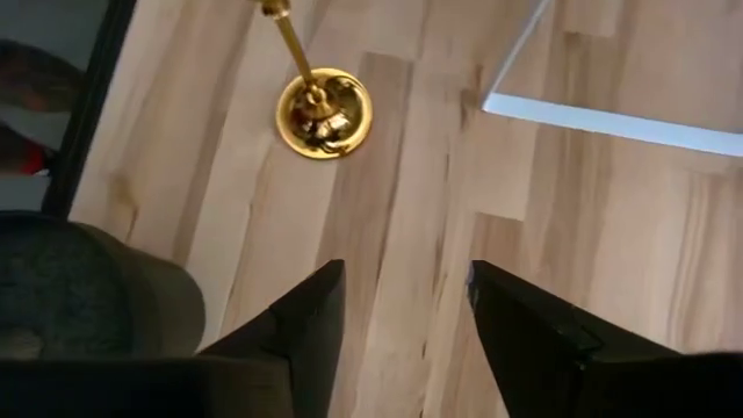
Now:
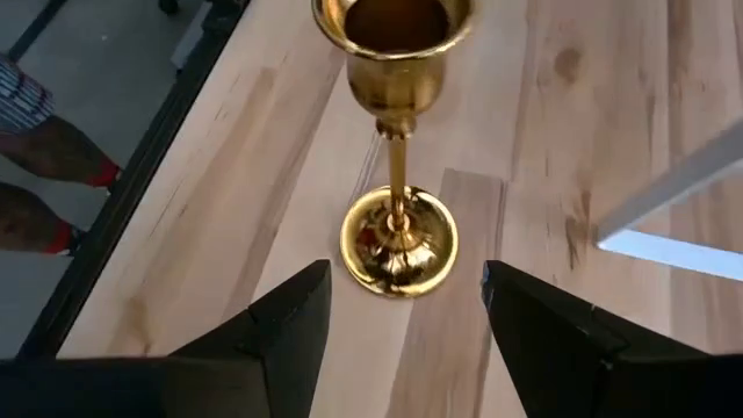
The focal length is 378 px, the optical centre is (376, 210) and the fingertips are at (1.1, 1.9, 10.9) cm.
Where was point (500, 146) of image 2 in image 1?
[410, 30]
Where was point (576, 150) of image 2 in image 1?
[474, 30]
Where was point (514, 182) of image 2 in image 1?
[420, 61]
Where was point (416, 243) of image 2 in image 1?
[333, 111]
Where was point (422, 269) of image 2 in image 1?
[340, 130]
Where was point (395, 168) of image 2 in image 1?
[292, 48]
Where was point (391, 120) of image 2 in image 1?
[269, 2]
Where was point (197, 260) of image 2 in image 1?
[164, 141]
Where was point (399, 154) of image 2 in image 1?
[289, 34]
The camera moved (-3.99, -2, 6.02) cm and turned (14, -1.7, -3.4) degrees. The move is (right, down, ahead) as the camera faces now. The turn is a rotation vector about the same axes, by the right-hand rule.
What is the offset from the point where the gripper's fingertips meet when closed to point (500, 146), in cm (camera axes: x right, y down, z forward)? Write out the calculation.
Match in image 1: (410, 30)
Lens distortion: small
Without the rotation = (410, 30) rotated by (-14, 1.7, 3.4) degrees = (425, 135)
Parallax in x = 425 - 500 = -75 px
Pixels from centre = 425 - 376 = 49 px
Depth = (focal length * move right - pixels from centre * move ahead) / parallax = (378 * (-3.99) - 49 * 6.02) / (-75) = (-1508.22 - 294.98) / (-75) = -1803.2 / (-75) = 24.0 cm
Right of the camera = (x - centre x) * depth / focal length = (500 - 376) * 24.0 / 378 = 7.9 cm
Down from the camera = (y - centre y) * depth / focal length = (146 - 210) * 24.0 / 378 = -4.1 cm
Offset = (right, down, depth) - fingertips = (7.9, -4.1, 24.0) - (1.1, 1.9, 10.9) = (6.8, -6.0, 13.1) cm
Between the fingers? no
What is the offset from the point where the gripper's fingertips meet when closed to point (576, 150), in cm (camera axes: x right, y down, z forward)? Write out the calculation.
Match in image 1: (474, 30)
Lens distortion: small
Without the rotation = (474, 30) rotated by (-14, 1.7, 3.4) degrees = (485, 138)
Parallax in x = 485 - 576 = -91 px
Pixels from centre = 485 - 376 = 109 px
Depth = (focal length * move right - pixels from centre * move ahead) / parallax = (378 * (-3.99) - 109 * 6.02) / (-91) = (-1508.22 - 656.18) / (-91) = -2164.4 / (-91) = 23.8 cm
Right of the camera = (x - centre x) * depth / focal length = (576 - 376) * 23.8 / 378 = 12.6 cm
Down from the camera = (y - centre y) * depth / focal length = (150 - 210) * 23.8 / 378 = -3.8 cm
Offset = (right, down, depth) - fingertips = (12.6, -3.8, 23.8) - (1.1, 1.9, 10.9) = (11.5, -5.7, 12.9) cm
Between the fingers? no
